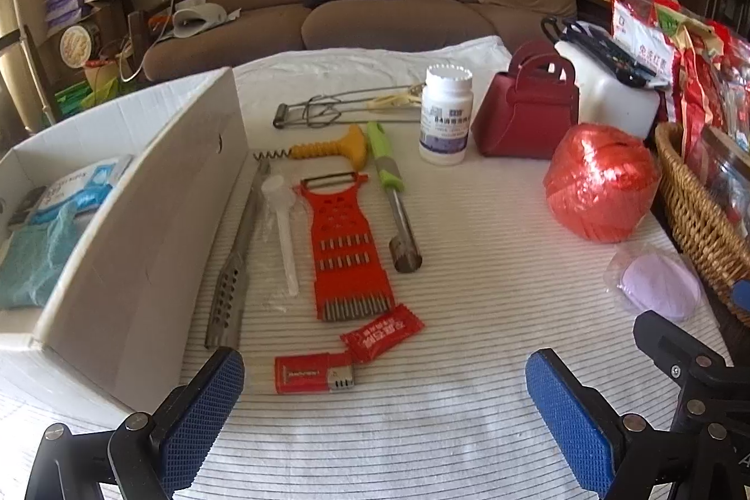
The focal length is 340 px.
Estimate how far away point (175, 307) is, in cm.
18.2
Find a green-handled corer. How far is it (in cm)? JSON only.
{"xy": [403, 248], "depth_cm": 23.6}
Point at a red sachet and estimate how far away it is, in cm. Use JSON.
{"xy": [400, 324], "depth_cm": 21.2}
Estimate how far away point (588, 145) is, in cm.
22.3
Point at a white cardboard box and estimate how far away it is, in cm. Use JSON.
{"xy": [100, 354], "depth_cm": 10.5}
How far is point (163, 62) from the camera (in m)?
0.884
